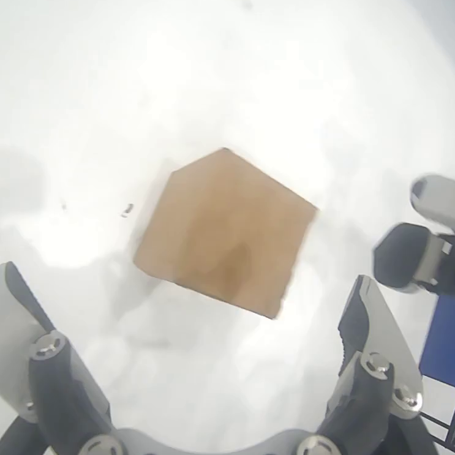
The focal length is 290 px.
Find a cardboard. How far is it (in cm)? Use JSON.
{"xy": [226, 231], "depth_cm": 16.9}
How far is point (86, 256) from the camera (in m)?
0.209
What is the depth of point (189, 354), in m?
0.261
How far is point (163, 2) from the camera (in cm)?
21.4
